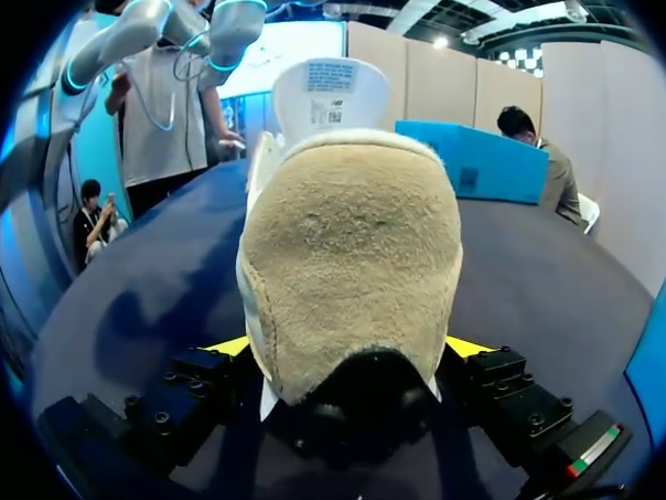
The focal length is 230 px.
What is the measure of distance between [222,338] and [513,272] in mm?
277

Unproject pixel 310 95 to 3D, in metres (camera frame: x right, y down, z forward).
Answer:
(-0.017, -0.105, 0.133)

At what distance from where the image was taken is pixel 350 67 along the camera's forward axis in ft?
0.390

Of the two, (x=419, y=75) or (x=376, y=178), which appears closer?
(x=376, y=178)

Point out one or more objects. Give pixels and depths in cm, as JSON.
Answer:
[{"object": "shoe", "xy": [352, 258], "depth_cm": 5.1}]

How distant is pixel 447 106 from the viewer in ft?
5.981

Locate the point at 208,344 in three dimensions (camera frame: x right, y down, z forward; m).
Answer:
(-0.087, 0.065, 0.135)

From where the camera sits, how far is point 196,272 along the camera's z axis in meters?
0.208

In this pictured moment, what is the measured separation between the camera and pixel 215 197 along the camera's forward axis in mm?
424

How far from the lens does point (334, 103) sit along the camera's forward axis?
14.2 centimetres

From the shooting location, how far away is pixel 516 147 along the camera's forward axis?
0.335 metres

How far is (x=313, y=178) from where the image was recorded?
0.162 feet

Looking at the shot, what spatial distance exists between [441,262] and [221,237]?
0.898 feet

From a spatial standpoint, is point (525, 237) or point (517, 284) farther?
point (525, 237)

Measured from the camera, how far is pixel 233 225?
299mm

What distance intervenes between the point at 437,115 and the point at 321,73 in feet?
7.836

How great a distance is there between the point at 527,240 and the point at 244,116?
2.277 meters

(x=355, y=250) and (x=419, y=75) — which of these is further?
(x=419, y=75)
